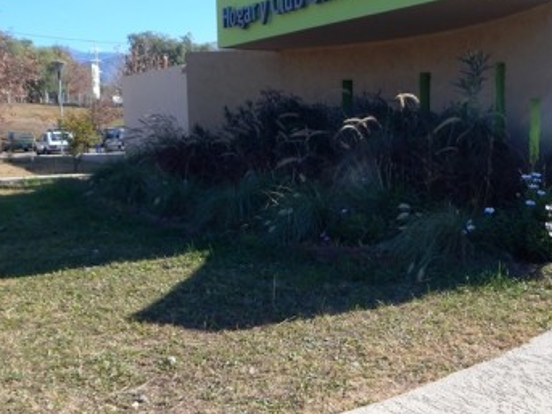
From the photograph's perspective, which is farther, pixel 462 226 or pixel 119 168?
pixel 119 168

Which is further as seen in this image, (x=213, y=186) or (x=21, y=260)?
(x=213, y=186)

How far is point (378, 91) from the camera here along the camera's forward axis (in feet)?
37.8

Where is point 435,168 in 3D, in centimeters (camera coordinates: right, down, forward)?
(162, -39, 700)

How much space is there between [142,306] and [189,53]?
1116 cm

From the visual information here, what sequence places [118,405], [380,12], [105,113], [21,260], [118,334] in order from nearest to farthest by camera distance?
[118,405] → [118,334] → [21,260] → [380,12] → [105,113]

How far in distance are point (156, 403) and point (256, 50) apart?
39.9 feet

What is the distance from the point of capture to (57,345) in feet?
14.3

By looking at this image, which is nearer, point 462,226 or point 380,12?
point 462,226

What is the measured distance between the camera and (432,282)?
17.6ft

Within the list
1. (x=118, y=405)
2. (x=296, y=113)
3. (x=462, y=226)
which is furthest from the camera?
(x=296, y=113)

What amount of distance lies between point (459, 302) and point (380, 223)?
76.3 inches

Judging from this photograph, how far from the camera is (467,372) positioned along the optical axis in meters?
3.10

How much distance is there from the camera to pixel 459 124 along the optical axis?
7.43 metres

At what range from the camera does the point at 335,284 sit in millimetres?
5603

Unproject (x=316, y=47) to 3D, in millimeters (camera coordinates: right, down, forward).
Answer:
(783, -3090, 13443)

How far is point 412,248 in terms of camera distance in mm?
5926

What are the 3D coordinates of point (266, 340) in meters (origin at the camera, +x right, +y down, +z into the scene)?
(-0.06, 0.80, 4.25)

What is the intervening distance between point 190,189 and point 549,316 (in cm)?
644

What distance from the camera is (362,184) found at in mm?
7379

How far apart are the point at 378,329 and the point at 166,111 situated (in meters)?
15.4

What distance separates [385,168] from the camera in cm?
742

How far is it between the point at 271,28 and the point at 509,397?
9960 mm
